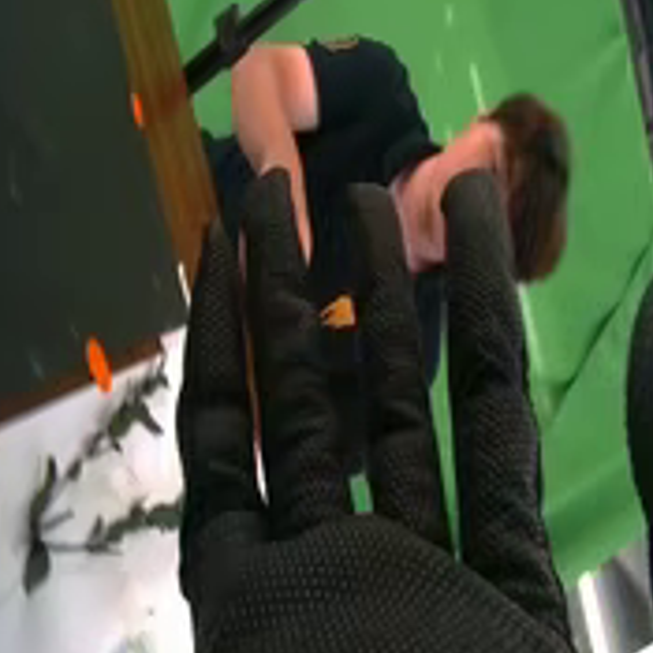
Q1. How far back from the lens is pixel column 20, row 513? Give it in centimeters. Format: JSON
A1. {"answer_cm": 20.0}

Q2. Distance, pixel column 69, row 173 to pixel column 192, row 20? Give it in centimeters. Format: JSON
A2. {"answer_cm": 121.7}

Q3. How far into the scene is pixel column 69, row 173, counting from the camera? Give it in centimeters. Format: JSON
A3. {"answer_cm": 28.1}

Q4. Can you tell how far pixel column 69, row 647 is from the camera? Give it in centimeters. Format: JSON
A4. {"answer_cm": 20.6}

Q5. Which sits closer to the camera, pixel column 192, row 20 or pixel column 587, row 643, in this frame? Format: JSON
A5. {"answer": "pixel column 192, row 20"}

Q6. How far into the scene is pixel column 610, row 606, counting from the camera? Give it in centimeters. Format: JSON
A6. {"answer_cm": 287.5}

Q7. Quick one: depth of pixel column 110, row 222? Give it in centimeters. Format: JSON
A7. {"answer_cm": 30.7}

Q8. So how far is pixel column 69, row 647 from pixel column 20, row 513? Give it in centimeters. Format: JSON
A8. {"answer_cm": 4.1}

